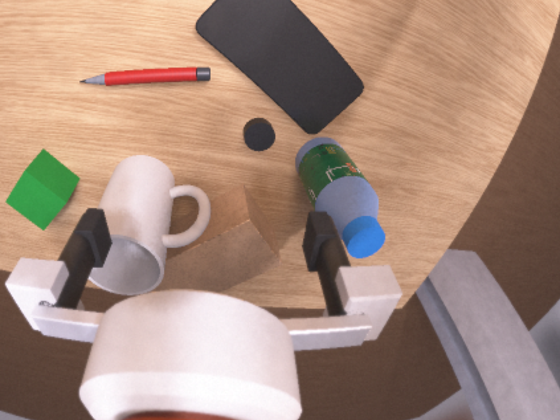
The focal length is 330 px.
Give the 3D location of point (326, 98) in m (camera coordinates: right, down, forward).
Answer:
(0.043, -0.098, 0.280)

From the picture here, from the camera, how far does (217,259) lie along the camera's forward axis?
0.302 metres

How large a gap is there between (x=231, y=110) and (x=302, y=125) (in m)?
0.066

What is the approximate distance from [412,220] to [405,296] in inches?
6.89

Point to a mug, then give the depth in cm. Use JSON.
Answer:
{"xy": [143, 223], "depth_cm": 21.8}

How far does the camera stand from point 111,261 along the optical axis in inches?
9.75

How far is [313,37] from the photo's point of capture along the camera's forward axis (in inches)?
9.63

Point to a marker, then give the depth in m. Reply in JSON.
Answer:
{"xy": [151, 76], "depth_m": 0.233}

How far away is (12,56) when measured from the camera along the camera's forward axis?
7.71 inches

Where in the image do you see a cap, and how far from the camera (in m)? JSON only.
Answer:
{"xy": [258, 134], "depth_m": 0.284}

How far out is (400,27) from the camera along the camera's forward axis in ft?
0.843

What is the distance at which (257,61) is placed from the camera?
0.249m

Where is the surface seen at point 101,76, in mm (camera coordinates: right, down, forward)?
(-144, -112, 225)

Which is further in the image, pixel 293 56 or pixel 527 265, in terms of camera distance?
pixel 527 265

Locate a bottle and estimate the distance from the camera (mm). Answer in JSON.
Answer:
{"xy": [340, 195], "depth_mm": 244}

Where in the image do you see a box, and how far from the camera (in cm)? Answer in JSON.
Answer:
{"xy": [223, 247], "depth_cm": 29.4}

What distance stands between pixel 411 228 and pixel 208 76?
12.54 inches

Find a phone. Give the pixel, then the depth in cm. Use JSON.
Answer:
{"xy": [280, 51], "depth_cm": 24.7}

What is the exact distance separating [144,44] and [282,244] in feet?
0.865

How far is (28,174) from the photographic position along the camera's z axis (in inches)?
8.87

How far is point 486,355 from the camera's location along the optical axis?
1.176 meters
